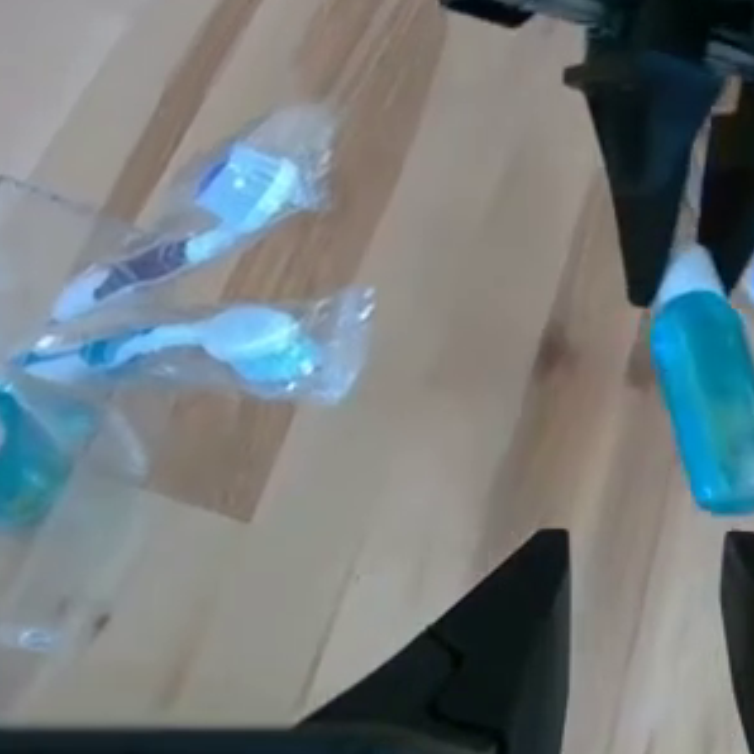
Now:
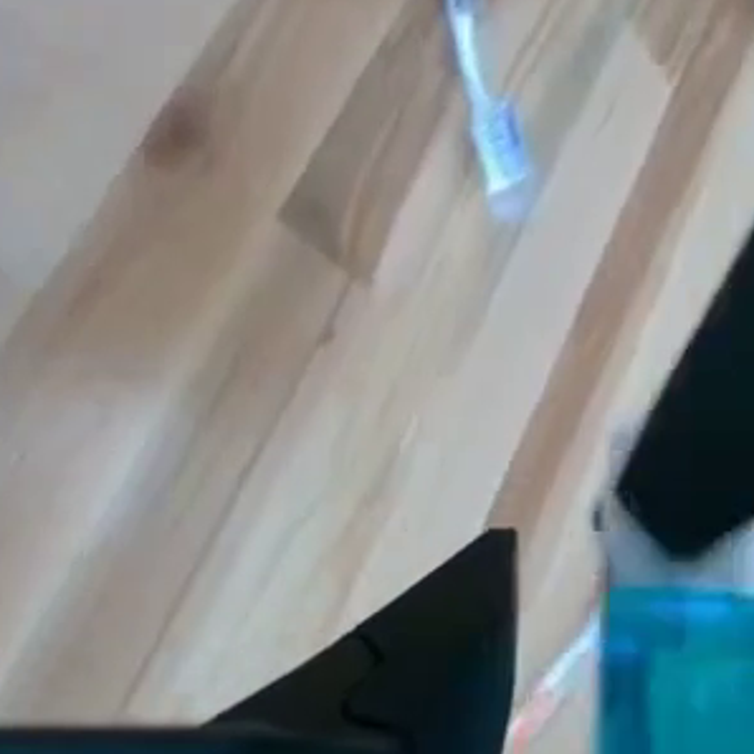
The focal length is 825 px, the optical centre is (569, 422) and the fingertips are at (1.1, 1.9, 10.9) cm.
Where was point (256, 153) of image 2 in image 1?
[601, 342]
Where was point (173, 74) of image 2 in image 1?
[544, 314]
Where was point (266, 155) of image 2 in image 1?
[607, 342]
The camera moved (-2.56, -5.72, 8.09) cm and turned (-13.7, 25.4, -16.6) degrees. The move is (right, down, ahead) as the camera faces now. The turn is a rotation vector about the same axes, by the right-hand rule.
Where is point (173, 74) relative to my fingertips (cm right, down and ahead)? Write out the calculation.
Match in image 1: (544, 314)
Lens distortion: small
With the camera's turn undone = (544, 314) rotated by (13.7, -25.4, 16.6) degrees = (208, 13)
Parallax in y = 13 − 74 = -61 px
Pixels from centre = 13 − 422 = -409 px
Depth = (focal length × move down − pixels from centre × move ahead) / parallax = (825 × (-5.72) − (-409) × 8.09) / (-61) = (-4719 − (-3308.81)) / (-61) = -1410.19 / (-61) = 23.1 cm
Right of the camera = (x − centre x) × depth / focal length = (173 − 569) × 23.1 / 825 = -11.1 cm
Down from the camera = (y − centre y) × depth / focal length = (74 − 422) × 23.1 / 825 = -9.7 cm
From the fingertips = (right, down, depth) − fingertips = (-11.1, -9.7, 23.1) − (1.1, 1.9, 10.9) = (-12.2, -11.6, 12.2) cm
Between the fingers? no
